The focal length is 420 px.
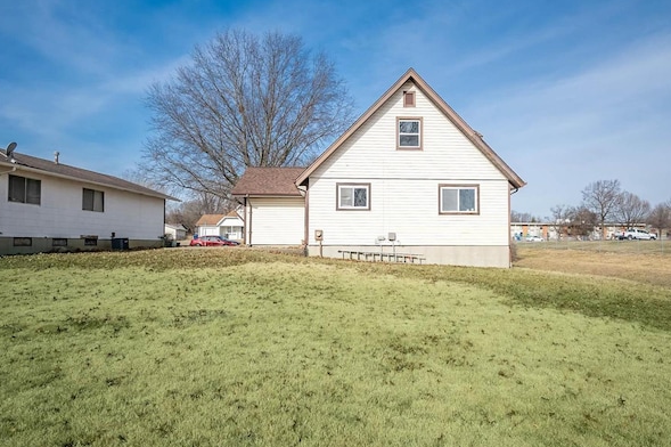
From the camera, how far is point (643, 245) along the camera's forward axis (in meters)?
40.5

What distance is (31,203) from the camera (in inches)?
689

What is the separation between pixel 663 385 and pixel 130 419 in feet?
16.0

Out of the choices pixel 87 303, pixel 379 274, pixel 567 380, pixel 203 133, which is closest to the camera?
pixel 567 380

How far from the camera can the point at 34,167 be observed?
17.5 metres

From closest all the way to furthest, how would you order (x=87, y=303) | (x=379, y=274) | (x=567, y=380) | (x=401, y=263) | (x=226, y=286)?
(x=567, y=380), (x=87, y=303), (x=226, y=286), (x=379, y=274), (x=401, y=263)

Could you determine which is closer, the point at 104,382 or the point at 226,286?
the point at 104,382

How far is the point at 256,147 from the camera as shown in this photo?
34957mm

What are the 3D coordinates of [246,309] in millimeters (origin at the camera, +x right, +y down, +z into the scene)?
(-1403, 1363, 6741)

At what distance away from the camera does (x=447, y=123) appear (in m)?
17.3

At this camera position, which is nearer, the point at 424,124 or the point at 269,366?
the point at 269,366

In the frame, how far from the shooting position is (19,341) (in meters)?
4.75

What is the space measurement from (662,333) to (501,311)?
2.35m

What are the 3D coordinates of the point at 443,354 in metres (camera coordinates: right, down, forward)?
(1.27, 1.53, 4.91)

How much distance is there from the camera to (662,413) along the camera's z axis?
3.49 meters

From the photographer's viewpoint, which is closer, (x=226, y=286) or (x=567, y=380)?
(x=567, y=380)

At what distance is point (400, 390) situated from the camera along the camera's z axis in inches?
149

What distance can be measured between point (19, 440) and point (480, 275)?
11.9m

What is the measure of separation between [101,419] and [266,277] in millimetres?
7151

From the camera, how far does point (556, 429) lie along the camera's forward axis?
3.17 metres

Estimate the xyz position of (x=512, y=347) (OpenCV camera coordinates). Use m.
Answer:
(2.24, 1.57, 5.29)

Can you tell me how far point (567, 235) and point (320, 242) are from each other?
7019 centimetres

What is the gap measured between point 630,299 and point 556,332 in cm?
478
